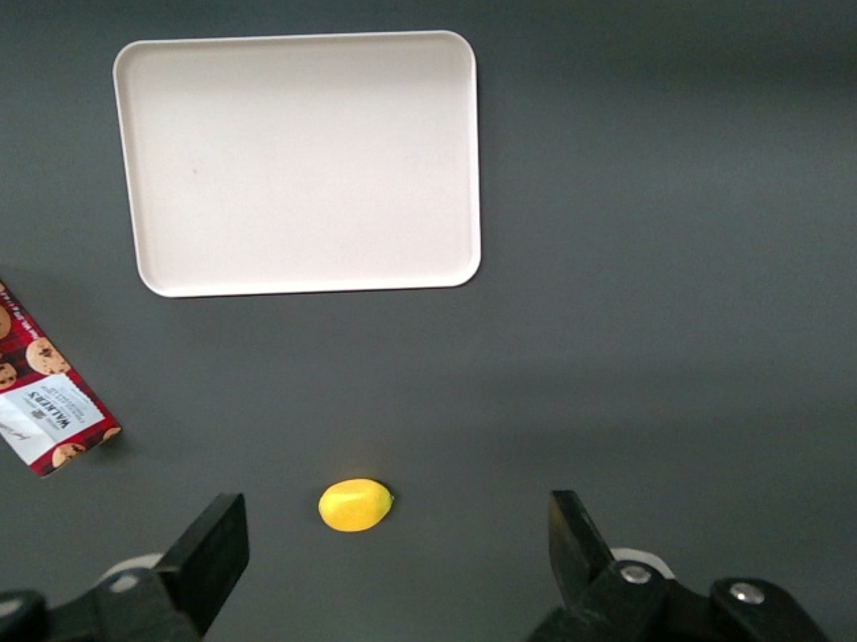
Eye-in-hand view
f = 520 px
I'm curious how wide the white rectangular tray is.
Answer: Around 268 millimeters
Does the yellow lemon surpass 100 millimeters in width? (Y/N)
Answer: N
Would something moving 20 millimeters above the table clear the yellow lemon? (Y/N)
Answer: N
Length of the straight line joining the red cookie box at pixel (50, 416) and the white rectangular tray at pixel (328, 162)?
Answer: Around 401 millimeters
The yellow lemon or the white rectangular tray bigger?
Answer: The white rectangular tray
